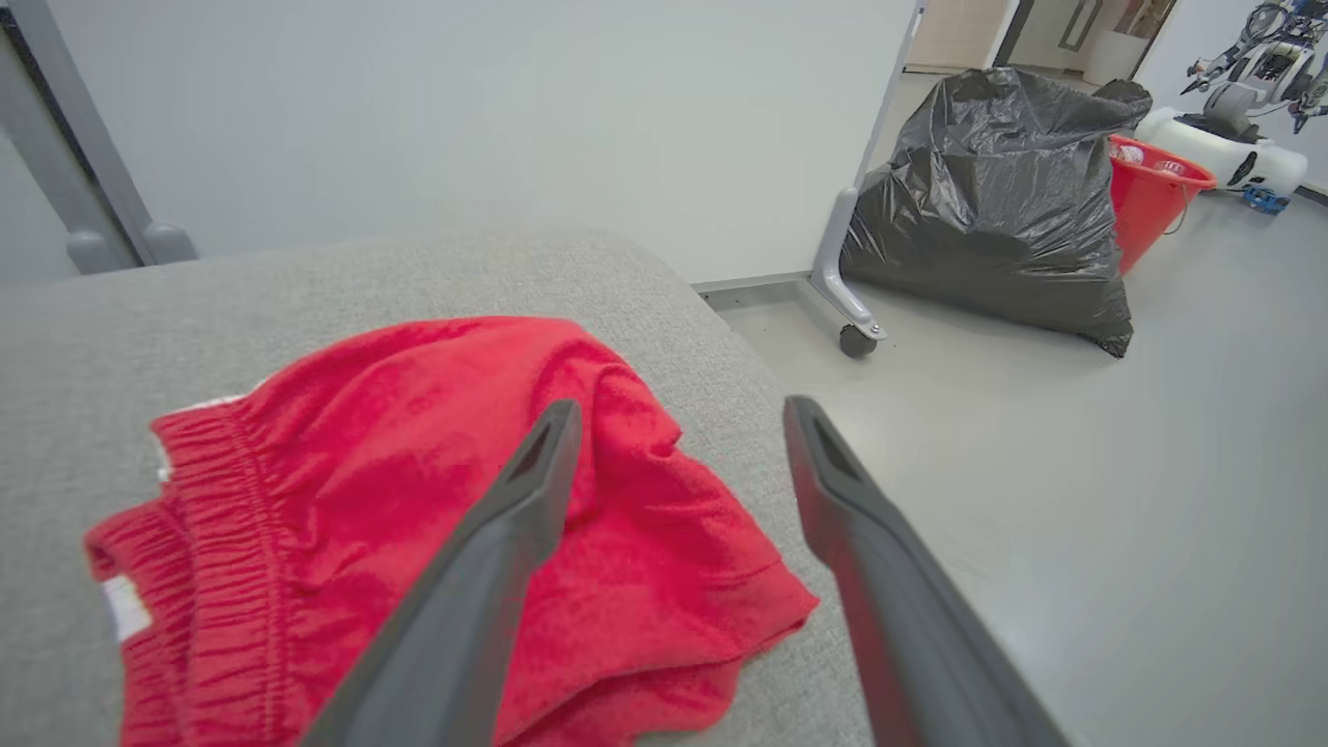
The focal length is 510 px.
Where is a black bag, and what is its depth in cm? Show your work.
Pixel: (984, 216)
Opposite edges: (981, 310), (1049, 79)
Span in pixels = √((1049 - 981)² + (310 - 79)²) = 241 px
True span ≈ 44.3 cm
Depth = focal length · true span / span in pixels = 510 · 44.3 / 241 = 93.7 cm
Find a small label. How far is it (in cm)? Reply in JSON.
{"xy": [131, 615], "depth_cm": 13.7}
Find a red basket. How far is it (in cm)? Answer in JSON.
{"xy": [1155, 190], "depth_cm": 113.3}
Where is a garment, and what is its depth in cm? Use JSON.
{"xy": [329, 473], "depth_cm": 15.4}
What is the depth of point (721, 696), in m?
0.152
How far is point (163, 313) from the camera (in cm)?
24.6
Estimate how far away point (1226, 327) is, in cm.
129.4
